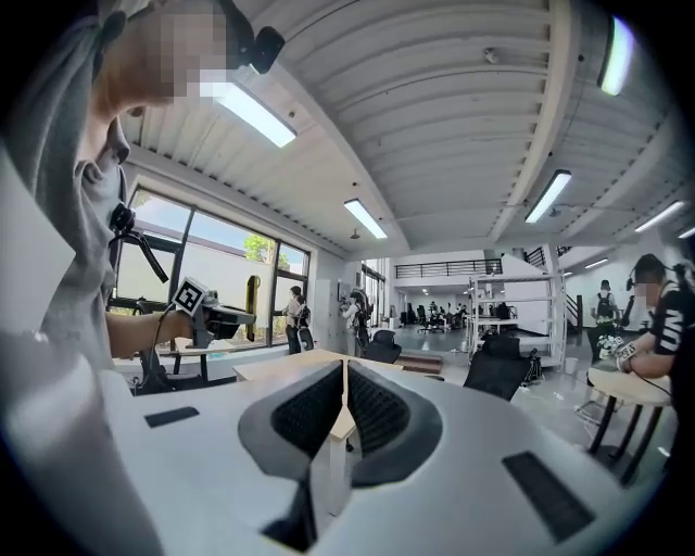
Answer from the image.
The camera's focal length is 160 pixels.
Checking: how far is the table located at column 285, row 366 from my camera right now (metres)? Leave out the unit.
1.219
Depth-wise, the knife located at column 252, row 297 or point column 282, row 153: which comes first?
knife located at column 252, row 297
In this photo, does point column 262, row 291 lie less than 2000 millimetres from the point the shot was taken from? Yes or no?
no
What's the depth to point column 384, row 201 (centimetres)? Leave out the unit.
208.6
